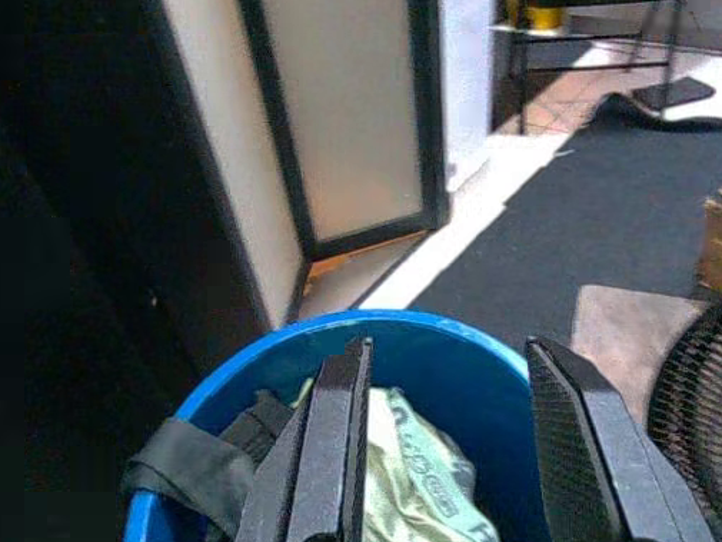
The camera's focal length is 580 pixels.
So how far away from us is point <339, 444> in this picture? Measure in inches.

roughly 3.1in

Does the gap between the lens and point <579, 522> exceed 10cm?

no

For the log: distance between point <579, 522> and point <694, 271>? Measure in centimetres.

roughly 121.9cm

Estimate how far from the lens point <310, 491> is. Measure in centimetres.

roughly 7.3cm

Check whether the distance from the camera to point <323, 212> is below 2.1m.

yes

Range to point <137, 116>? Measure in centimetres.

roughly 47.8cm

